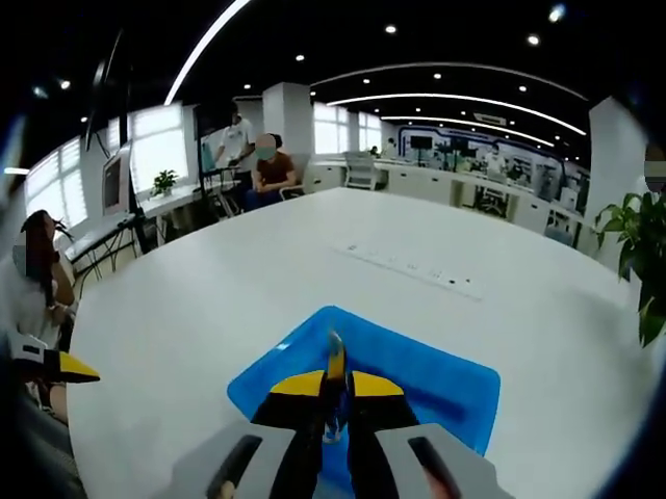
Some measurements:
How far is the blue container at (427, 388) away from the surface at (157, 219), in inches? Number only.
80.1
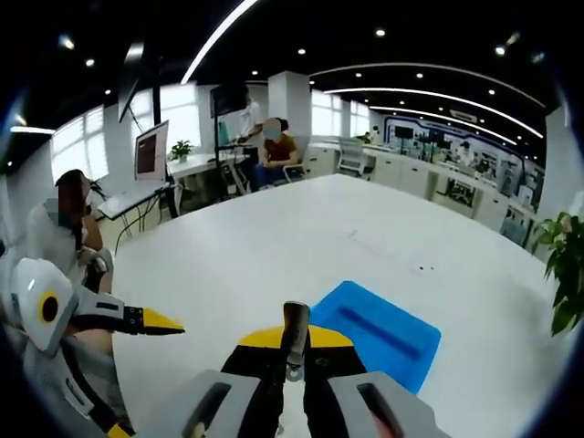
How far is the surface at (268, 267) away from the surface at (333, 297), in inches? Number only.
6.5
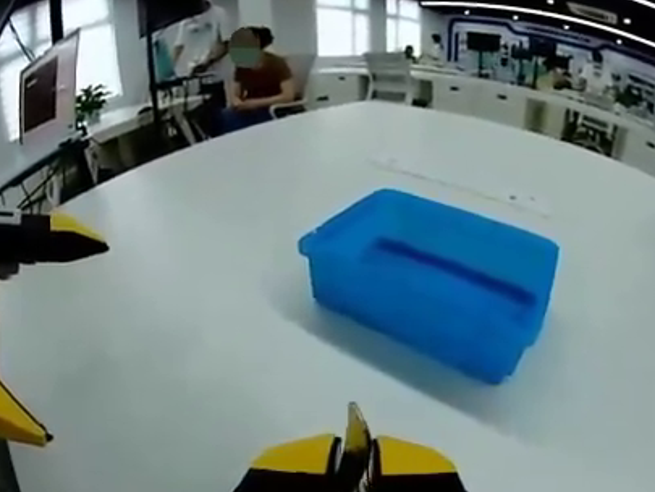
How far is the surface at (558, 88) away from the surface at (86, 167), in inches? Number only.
207.0
